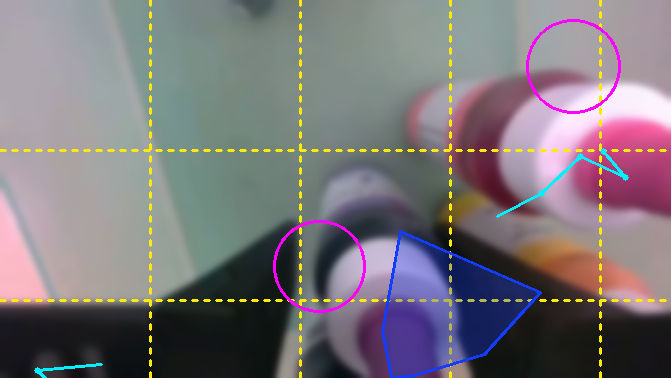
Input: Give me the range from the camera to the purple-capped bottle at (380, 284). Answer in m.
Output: around 0.067 m
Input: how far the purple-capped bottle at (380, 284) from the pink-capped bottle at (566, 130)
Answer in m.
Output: around 0.043 m
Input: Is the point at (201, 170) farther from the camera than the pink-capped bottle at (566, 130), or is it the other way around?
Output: the point at (201, 170)
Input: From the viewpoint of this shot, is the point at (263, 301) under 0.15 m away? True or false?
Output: true
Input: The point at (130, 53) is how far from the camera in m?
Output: around 0.148 m
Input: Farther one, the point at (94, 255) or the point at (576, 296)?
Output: the point at (94, 255)
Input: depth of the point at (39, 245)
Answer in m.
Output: around 0.171 m
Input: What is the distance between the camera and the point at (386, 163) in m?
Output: around 0.159 m
